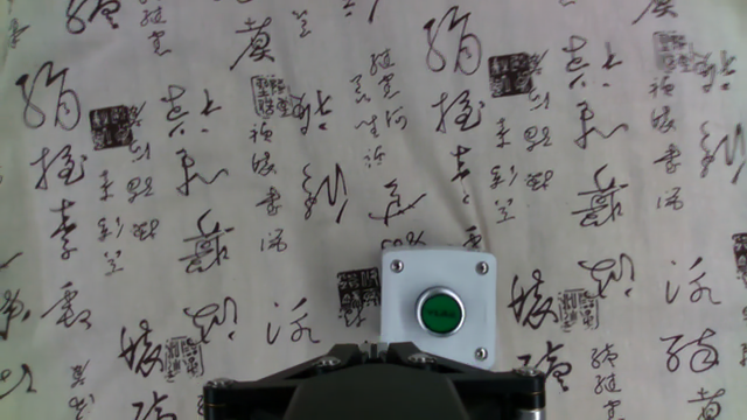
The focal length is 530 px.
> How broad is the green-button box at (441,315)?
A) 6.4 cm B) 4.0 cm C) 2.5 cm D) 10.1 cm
C)
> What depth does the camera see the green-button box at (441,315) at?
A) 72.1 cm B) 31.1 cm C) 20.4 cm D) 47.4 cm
B)
